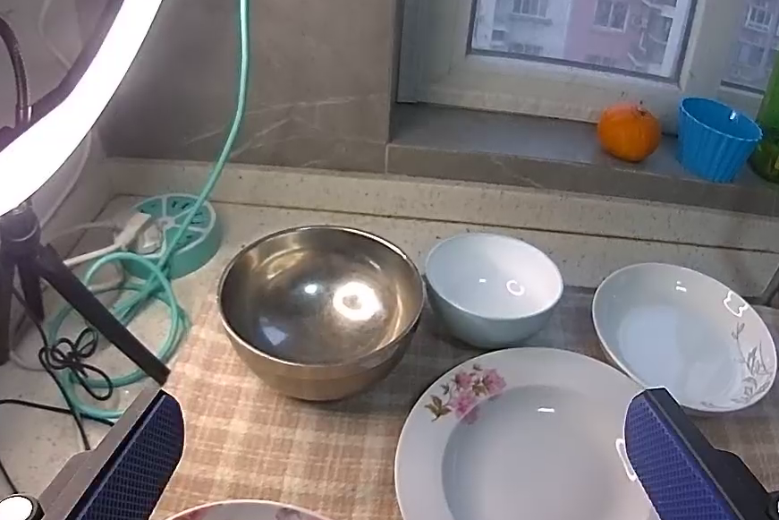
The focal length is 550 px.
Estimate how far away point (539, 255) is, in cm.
45.6
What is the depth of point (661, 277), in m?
0.49
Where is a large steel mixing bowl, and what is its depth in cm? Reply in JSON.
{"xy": [322, 311], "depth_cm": 41.1}
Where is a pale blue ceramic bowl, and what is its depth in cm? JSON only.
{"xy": [492, 288], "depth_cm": 45.7}
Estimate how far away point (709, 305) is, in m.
0.47
